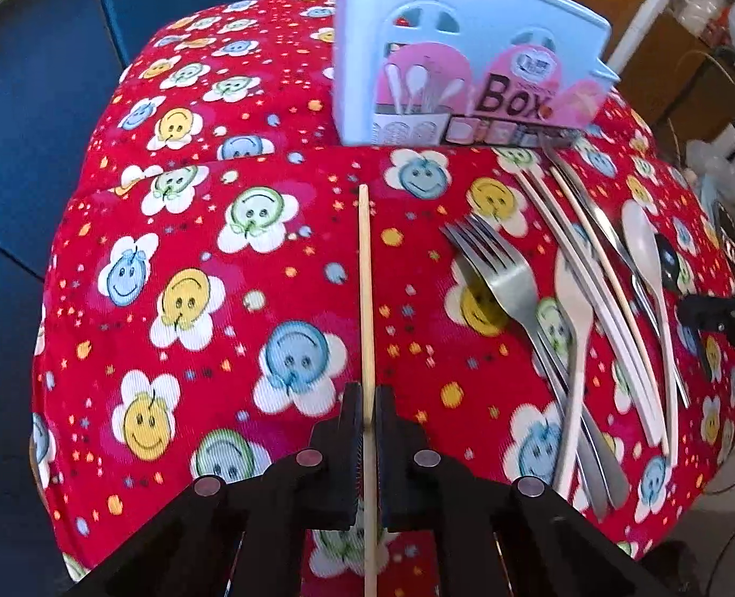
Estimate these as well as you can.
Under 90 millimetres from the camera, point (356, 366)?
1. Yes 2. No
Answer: 2. No
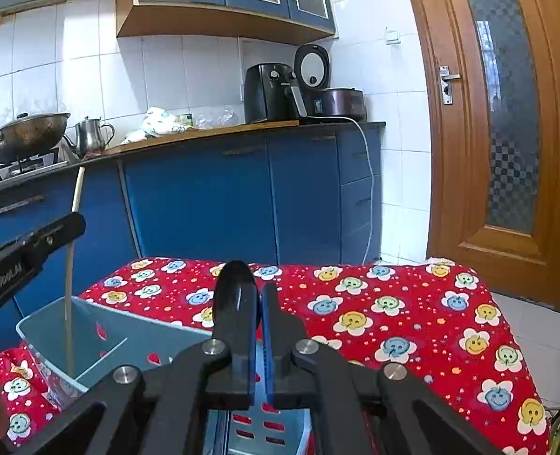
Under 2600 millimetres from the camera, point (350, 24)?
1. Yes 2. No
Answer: 1. Yes
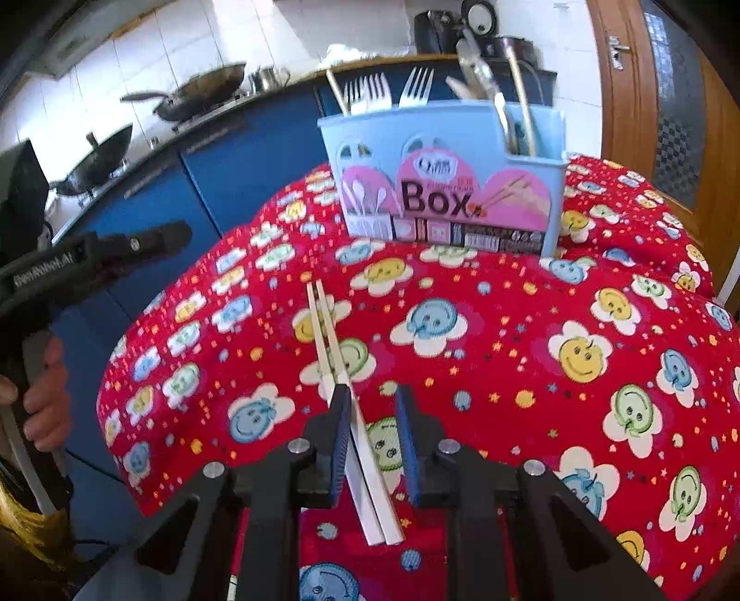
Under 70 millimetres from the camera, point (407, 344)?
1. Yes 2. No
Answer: 2. No
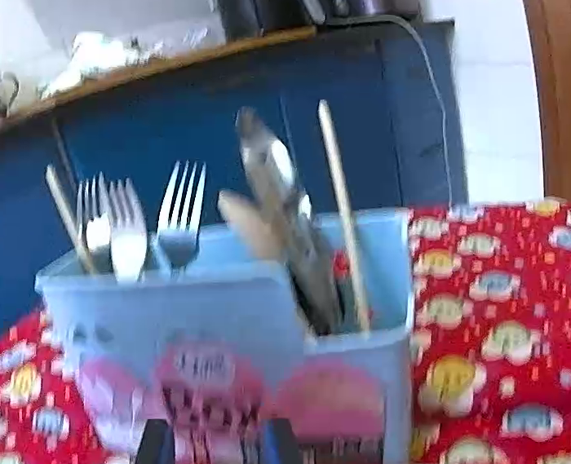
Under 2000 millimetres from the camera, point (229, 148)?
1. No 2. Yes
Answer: 2. Yes
